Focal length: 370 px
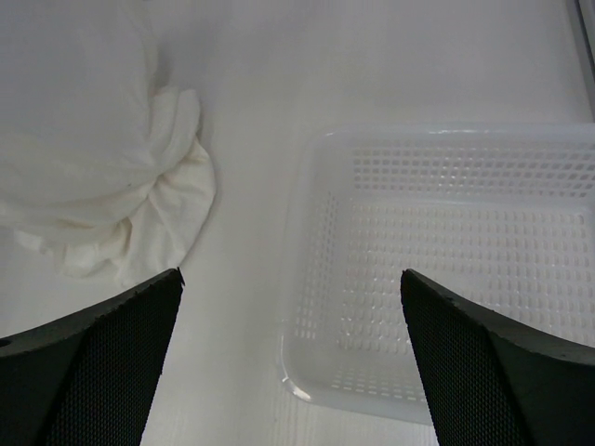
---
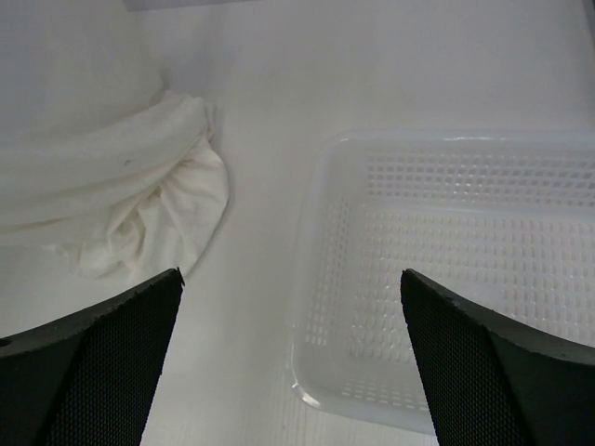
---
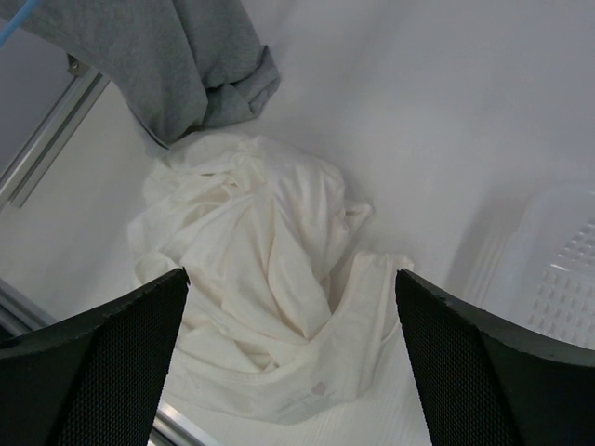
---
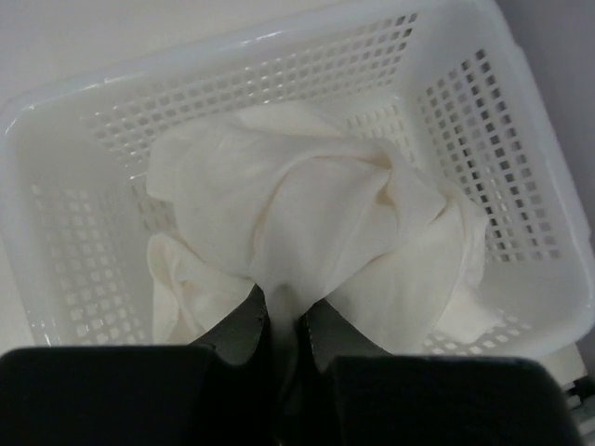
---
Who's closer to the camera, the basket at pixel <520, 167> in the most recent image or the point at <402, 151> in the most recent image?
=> basket at pixel <520, 167> in the most recent image
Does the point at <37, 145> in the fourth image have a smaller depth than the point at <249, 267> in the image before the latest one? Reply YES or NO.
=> YES
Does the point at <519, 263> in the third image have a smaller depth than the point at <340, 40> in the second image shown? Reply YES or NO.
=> YES
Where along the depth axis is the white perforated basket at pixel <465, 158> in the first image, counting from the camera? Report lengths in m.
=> 0.371
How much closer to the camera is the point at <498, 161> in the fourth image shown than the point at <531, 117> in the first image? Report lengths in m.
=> 0.169
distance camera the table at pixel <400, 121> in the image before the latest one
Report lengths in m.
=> 0.467
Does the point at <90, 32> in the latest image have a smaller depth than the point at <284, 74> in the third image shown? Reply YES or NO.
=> YES
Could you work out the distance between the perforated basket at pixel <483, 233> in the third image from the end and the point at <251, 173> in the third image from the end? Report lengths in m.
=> 0.302
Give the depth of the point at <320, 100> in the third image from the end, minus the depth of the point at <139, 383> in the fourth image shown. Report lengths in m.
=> 0.493
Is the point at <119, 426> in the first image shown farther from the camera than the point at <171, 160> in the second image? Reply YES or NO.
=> NO
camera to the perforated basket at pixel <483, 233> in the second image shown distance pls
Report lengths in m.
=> 0.410
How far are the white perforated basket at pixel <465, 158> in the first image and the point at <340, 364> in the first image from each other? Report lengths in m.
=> 0.250
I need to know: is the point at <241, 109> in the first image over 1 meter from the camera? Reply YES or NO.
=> NO
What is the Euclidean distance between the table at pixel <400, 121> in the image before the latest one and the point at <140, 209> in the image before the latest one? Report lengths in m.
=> 0.381
